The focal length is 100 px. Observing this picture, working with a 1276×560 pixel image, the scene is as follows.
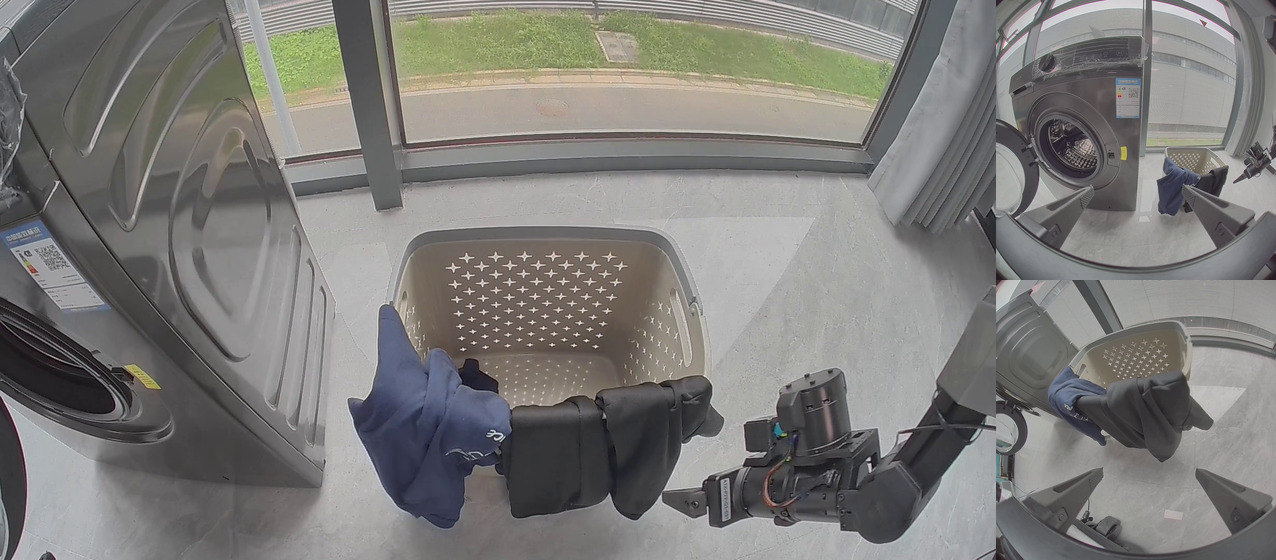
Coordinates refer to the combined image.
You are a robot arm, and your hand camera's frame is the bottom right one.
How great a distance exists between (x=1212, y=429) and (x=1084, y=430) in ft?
1.692

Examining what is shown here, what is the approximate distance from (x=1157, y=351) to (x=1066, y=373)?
318 millimetres

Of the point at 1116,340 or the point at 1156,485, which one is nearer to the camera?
the point at 1116,340

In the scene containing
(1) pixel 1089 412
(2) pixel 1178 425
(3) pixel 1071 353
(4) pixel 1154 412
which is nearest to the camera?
(4) pixel 1154 412

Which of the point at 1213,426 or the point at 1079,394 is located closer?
the point at 1079,394

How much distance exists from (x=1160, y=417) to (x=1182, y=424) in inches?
2.12

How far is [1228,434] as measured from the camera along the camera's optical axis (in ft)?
1.063

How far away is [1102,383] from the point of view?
44.8cm

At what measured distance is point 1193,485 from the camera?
12.36 inches

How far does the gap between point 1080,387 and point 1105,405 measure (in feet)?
0.505

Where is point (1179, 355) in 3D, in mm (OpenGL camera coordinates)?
(126, 194, -244)

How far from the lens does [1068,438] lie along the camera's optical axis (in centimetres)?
68.6

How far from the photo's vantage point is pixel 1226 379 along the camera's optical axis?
406 mm

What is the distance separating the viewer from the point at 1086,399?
0.209 meters

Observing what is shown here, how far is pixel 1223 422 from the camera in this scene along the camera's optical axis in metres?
0.348

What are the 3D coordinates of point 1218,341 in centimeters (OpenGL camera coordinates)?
(62.0, 61.8, -47.1)

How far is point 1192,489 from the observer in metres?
0.309
